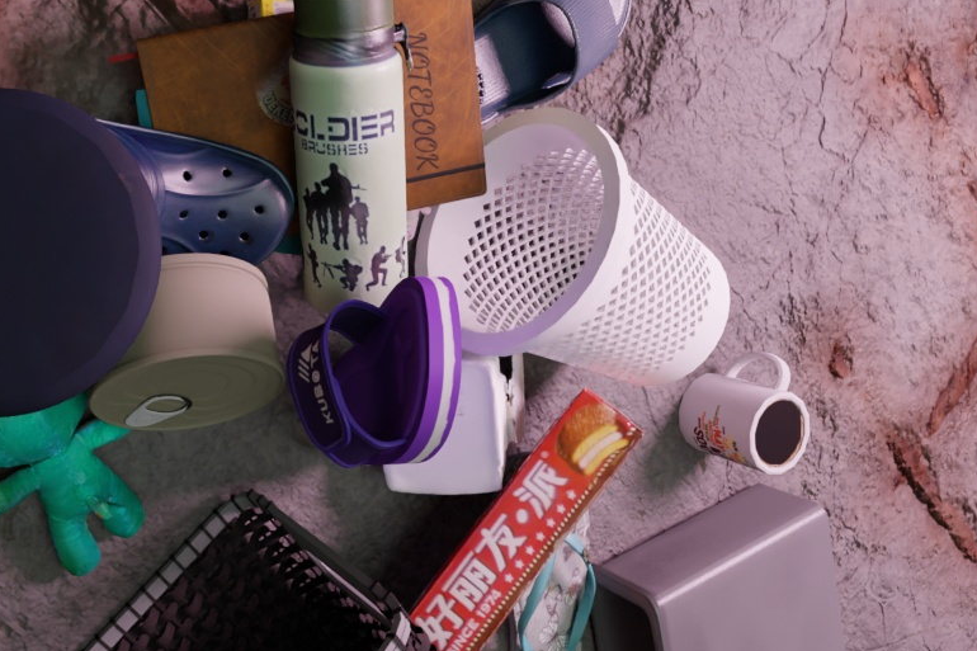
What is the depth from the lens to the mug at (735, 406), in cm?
107.6
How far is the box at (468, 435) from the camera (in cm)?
94.7
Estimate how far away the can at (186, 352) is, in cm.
78.1
